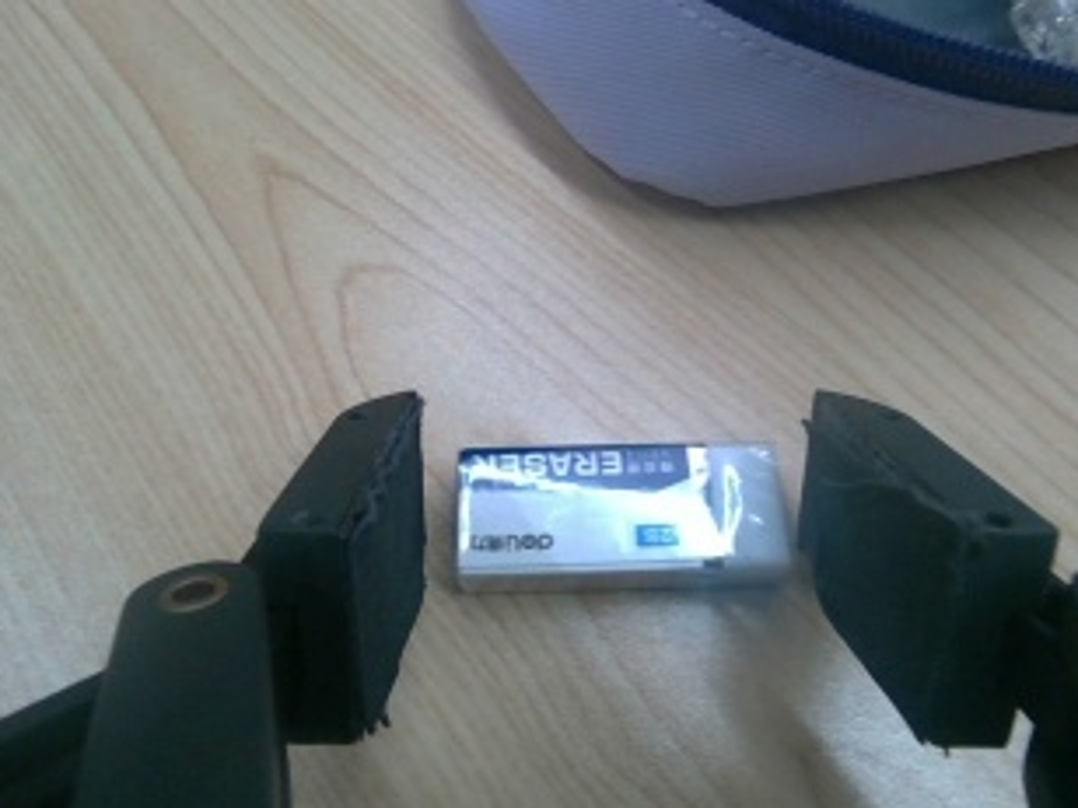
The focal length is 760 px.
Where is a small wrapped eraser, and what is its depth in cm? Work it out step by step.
Position in the image: (617, 515)
Endpoints: (456, 517), (785, 517)
Size in pixels = 785 - 456 = 329 px
Real size ≈ 4.2 cm
Depth = focal length * real size / size in pixels = 760 * 4.2 / 329 = 9.7 cm
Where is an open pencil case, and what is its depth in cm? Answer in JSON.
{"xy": [859, 92], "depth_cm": 10.8}
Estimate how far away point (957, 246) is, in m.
0.133
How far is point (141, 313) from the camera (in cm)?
12.4
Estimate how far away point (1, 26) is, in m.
0.155
